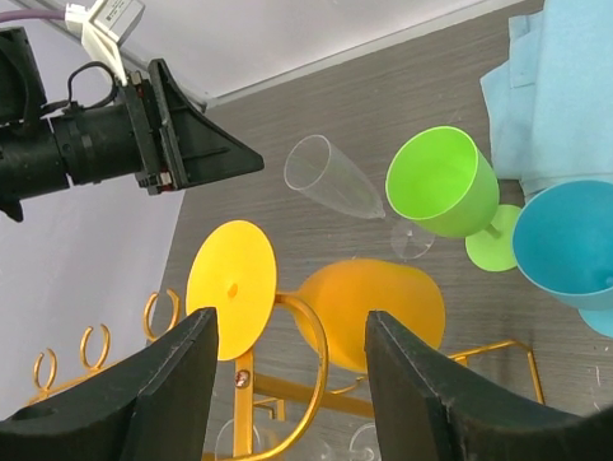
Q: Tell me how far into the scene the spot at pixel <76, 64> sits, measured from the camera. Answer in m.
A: That's 0.89 metres.
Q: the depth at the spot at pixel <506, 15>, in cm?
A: Maybe 63 centimetres.
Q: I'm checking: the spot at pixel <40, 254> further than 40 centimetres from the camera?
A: Yes.
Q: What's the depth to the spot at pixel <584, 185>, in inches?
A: It's roughly 13 inches from the lens.
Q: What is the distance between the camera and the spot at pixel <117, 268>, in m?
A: About 0.92 metres from the camera.
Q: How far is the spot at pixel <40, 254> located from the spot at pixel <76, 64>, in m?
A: Roughly 0.34 metres.
